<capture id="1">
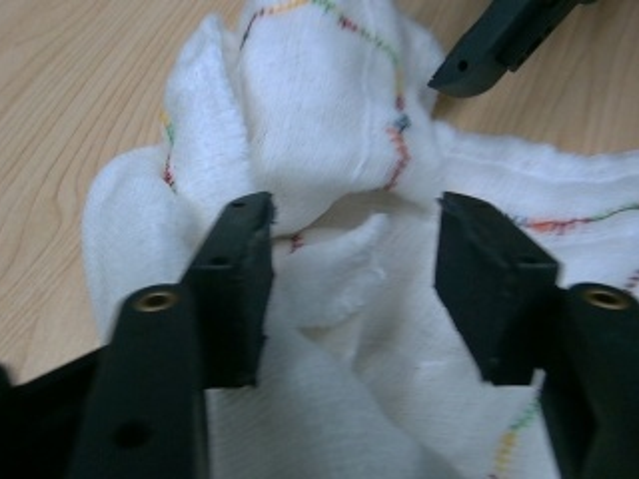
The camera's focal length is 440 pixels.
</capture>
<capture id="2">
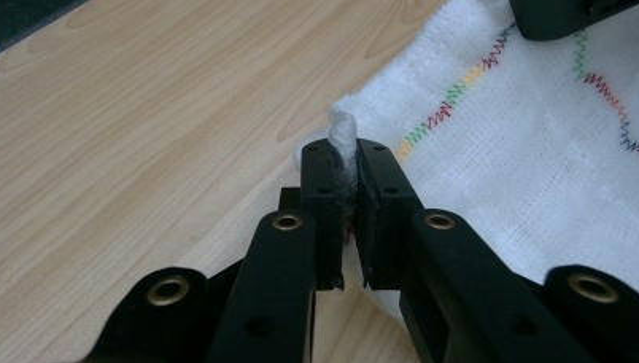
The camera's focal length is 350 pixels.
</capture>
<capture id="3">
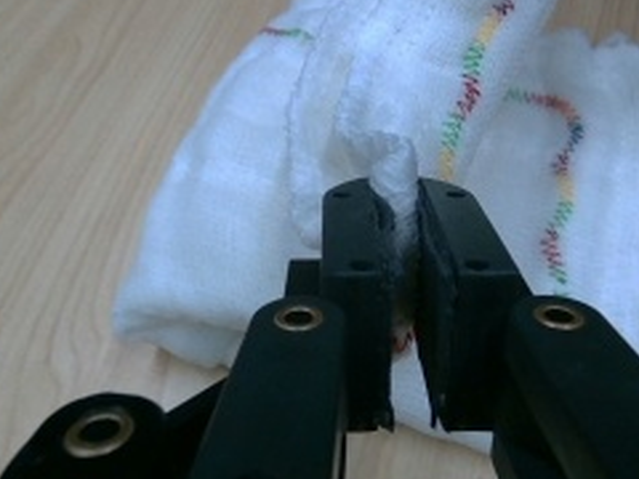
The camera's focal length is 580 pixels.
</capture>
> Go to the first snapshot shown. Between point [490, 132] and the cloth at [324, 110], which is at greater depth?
Point [490, 132].
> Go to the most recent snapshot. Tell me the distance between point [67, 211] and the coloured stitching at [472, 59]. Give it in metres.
0.153 metres.
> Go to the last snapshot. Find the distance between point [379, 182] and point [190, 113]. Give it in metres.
0.142 metres.
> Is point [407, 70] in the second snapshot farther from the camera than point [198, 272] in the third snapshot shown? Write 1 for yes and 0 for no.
0
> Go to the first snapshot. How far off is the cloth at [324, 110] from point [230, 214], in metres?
0.034 metres.
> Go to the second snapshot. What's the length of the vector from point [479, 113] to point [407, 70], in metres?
0.031 metres.
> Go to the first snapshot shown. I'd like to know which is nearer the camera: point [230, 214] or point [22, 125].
Point [230, 214].
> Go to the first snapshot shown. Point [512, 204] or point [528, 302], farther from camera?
Point [512, 204].
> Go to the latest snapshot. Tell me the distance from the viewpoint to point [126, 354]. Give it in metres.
0.177 metres.
